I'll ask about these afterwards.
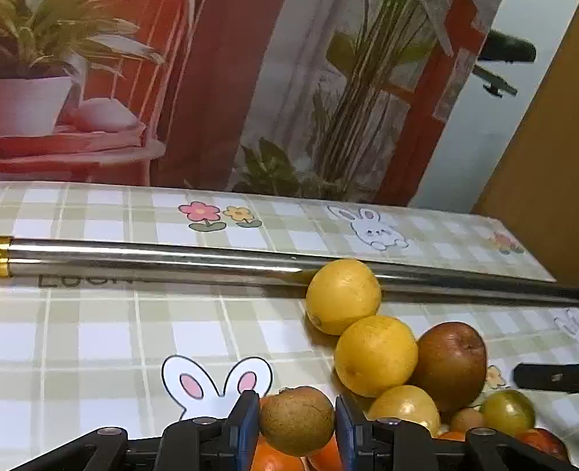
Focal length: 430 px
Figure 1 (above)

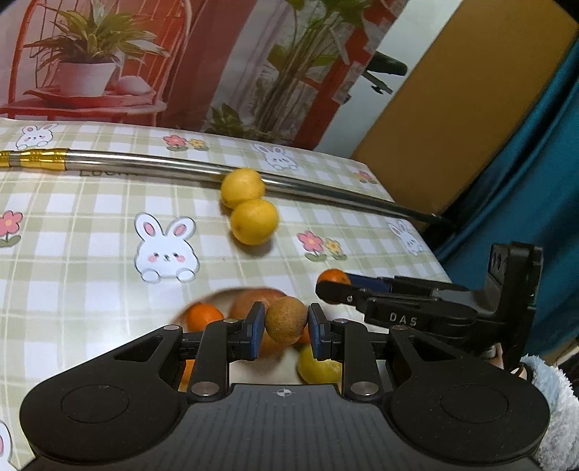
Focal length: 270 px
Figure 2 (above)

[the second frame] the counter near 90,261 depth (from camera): 212 millimetres
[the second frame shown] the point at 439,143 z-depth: 570 millimetres
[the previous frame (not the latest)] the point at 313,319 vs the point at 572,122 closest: the point at 313,319
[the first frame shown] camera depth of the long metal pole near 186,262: 304 millimetres
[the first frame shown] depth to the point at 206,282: 317 millimetres
